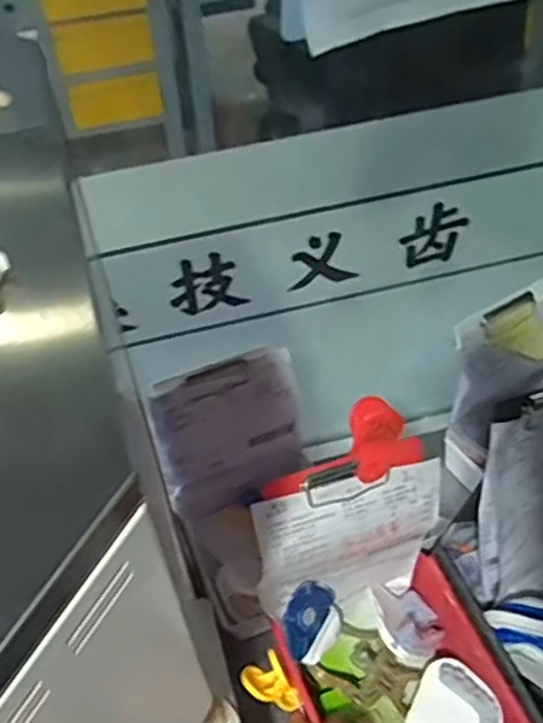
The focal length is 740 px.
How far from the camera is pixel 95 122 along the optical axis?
2461mm

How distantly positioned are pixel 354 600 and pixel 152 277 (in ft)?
1.096

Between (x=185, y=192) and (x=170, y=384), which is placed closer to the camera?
(x=170, y=384)

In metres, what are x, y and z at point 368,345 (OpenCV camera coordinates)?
(0.131, -0.019, 1.009)

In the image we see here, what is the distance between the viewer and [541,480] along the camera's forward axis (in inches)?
23.29

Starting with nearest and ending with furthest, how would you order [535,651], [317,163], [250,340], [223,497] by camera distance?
[535,651] → [223,497] → [250,340] → [317,163]

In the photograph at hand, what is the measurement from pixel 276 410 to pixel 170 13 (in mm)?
1977

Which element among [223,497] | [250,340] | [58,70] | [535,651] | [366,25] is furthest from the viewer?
[58,70]

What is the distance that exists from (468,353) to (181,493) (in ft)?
1.074

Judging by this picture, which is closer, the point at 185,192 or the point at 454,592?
the point at 454,592

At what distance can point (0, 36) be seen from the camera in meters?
2.215

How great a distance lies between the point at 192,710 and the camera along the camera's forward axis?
1.837ft

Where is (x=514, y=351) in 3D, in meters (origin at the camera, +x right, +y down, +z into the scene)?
(0.248, -0.008, 0.760)

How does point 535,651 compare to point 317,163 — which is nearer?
point 535,651

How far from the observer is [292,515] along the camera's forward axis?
1.749ft

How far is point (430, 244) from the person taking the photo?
0.705 meters

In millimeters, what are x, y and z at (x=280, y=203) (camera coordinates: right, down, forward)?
(17, -304, 1498)

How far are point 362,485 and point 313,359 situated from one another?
52.7 cm

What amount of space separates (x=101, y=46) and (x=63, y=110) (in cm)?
23.1

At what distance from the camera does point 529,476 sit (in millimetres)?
584

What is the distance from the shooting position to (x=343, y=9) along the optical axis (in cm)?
47.1

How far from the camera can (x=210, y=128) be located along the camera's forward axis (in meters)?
2.749

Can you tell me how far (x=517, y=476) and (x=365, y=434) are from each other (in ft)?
0.474
